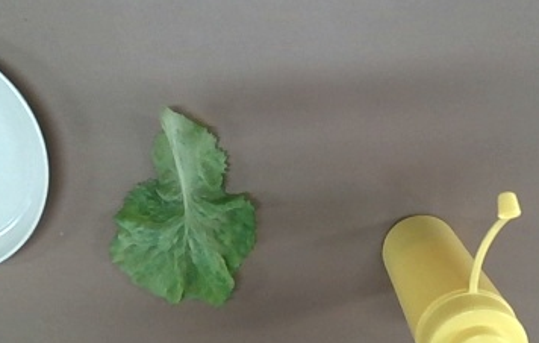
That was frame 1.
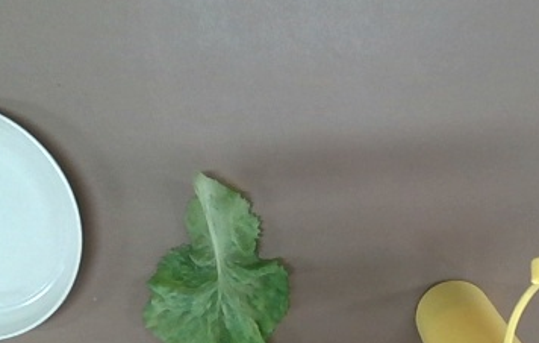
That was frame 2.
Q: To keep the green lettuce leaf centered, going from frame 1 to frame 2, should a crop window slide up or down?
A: down
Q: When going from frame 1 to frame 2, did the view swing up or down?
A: up
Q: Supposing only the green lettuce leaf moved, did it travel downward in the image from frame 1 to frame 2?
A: yes
